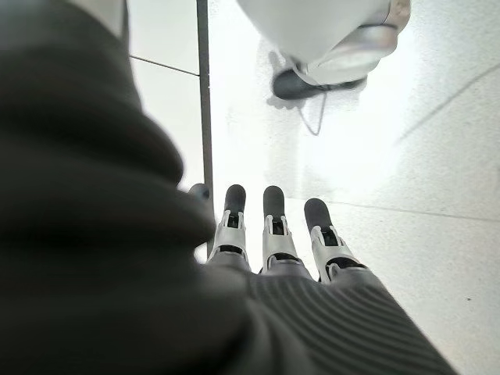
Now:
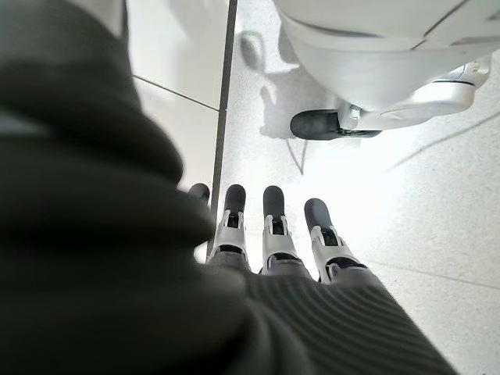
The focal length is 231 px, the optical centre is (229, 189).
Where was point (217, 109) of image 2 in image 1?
[197, 74]
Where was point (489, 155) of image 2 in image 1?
[468, 89]
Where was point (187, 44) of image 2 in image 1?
[155, 11]
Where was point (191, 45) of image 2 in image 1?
[160, 11]
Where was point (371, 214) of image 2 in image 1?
[355, 161]
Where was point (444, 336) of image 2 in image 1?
[429, 267]
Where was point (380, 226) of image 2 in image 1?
[364, 172]
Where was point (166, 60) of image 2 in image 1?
[136, 30]
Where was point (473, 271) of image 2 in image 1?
[454, 205]
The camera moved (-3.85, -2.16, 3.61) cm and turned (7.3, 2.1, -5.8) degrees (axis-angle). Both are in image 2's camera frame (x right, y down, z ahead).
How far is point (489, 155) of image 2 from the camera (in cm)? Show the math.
In image 1: (468, 89)
Lens distortion: too large to triangulate
Estimated depth ≈ 41.6 cm
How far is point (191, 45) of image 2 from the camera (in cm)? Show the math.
In image 1: (160, 11)
Lens distortion: small
Corrected for the turn = (160, 11) rotated by (-7.3, -2.1, 5.8) degrees = (173, 47)
Parallax in x = 173 − 191 = -18 px
Pixels from centre = 173 − 229 = -56 px
Depth = (focal length × move right − pixels from centre × move ahead) / parallax = (231 × (-3.85) − (-56) × 3.61) / (-18) = (-889.35 − (-202.16)) / (-18) = -687.19 / (-18) = 38.2 cm
